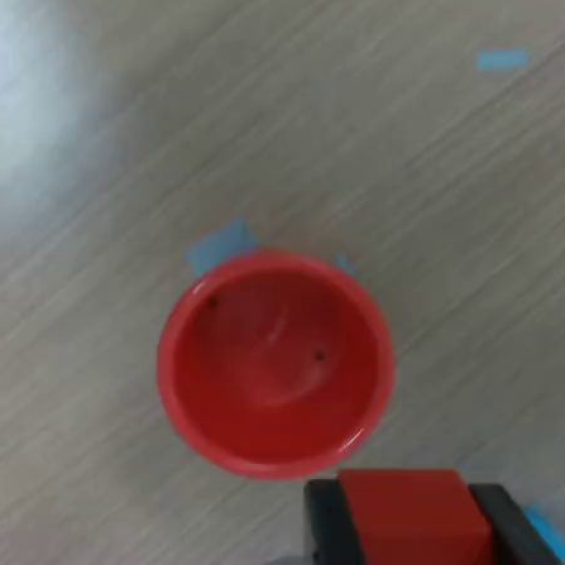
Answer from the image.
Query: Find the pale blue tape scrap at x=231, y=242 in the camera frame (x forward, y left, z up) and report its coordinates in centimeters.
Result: (37.4, 0.8, 1.1)
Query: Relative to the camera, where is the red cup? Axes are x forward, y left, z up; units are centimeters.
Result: (37.8, -1.4, -4.4)
